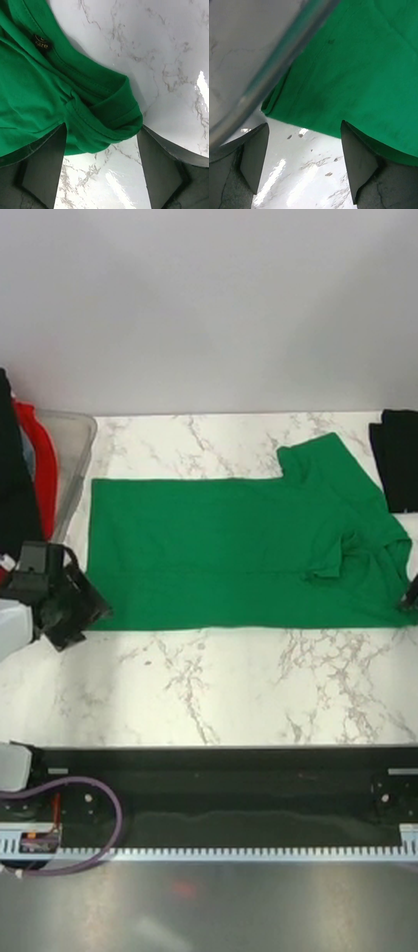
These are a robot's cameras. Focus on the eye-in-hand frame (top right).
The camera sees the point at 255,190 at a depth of 11.2 centimeters.
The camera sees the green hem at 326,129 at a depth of 18.2 centimeters.
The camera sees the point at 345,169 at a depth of 23.3 centimeters.
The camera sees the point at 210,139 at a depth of 13.3 centimeters.
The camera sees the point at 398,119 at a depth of 22.7 centimeters.
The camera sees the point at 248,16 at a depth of 10.6 centimeters.
